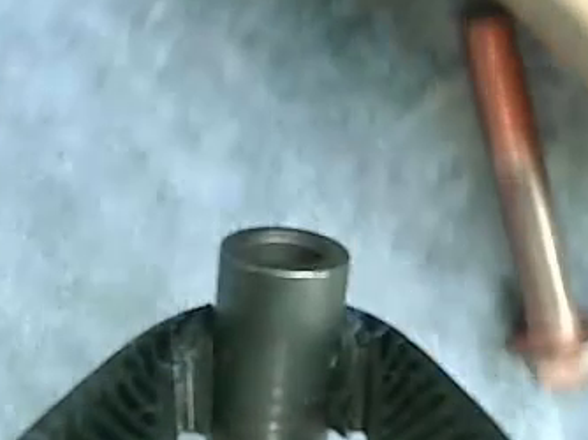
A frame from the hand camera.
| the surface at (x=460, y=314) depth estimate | 16.5 centimetres |
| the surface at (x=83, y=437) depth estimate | 9.5 centimetres |
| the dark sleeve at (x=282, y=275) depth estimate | 10.4 centimetres |
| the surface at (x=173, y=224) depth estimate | 15.8 centimetres |
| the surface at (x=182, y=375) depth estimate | 11.1 centimetres |
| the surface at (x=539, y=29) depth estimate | 13.0 centimetres |
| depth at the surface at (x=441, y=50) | 14.5 centimetres |
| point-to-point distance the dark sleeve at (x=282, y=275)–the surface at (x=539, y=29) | 6.3 centimetres |
